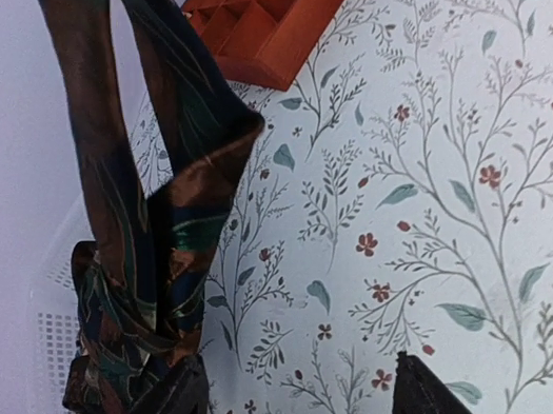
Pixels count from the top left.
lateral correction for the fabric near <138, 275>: 0.064 metres to the left
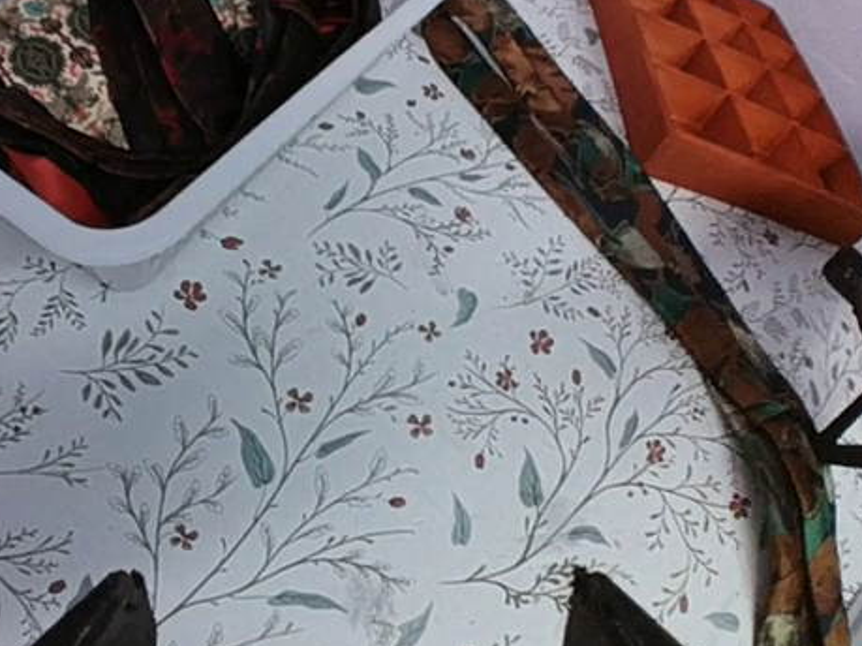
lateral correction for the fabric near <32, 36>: 0.188 metres to the left
